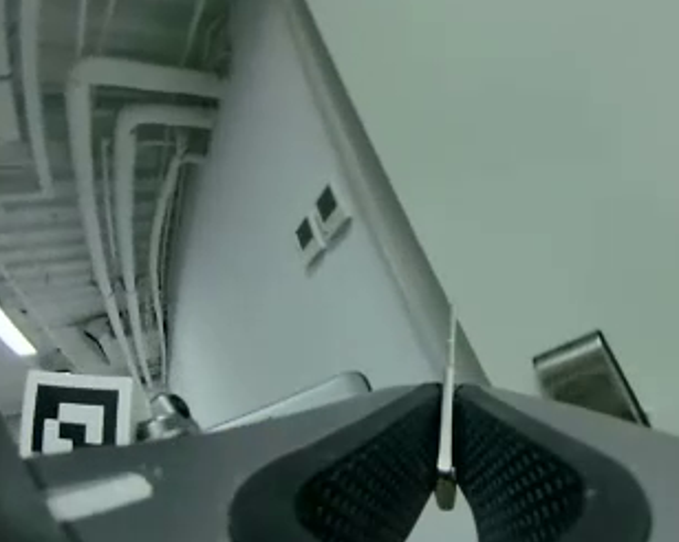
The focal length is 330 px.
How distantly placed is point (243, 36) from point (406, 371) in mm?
1080

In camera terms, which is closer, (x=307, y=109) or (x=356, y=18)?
(x=356, y=18)

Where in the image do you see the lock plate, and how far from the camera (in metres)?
(578, 377), 0.226 metres

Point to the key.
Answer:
(448, 410)

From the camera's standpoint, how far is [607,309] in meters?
0.21

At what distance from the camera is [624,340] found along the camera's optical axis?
0.655 ft

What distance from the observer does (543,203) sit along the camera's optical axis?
238 millimetres

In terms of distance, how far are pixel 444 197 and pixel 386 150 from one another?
99 mm

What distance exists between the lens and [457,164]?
300mm

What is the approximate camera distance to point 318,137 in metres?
0.62

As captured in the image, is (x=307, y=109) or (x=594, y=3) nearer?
(x=594, y=3)

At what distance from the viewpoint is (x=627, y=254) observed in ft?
0.62

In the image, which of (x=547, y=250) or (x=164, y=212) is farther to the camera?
(x=164, y=212)

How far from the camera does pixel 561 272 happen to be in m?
0.23

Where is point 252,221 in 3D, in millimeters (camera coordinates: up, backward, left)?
(133, -948, 244)

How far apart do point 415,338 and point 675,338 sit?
0.35 meters

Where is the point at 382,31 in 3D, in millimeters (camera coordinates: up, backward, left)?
(297, -353, -37)

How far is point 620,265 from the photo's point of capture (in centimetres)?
19.5

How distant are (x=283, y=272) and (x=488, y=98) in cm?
64.4
